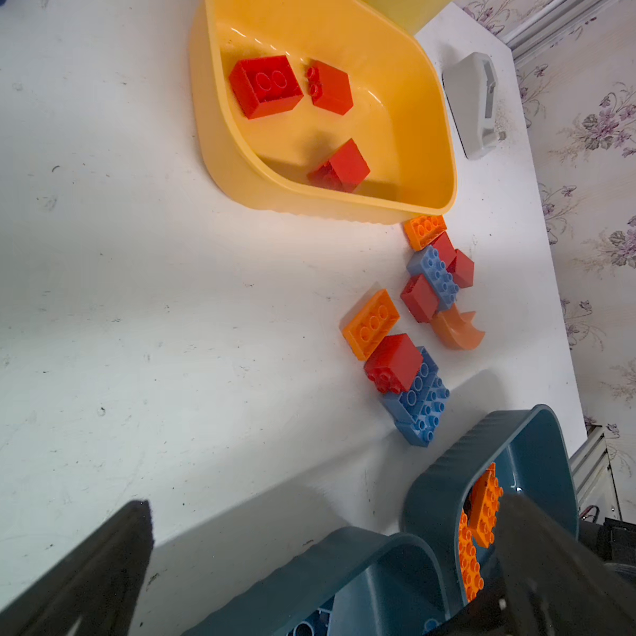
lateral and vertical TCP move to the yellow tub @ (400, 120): 82 millimetres right; 90 millimetres up.
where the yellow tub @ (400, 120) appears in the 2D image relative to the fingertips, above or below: Above.
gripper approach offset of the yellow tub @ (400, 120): 370 millimetres.
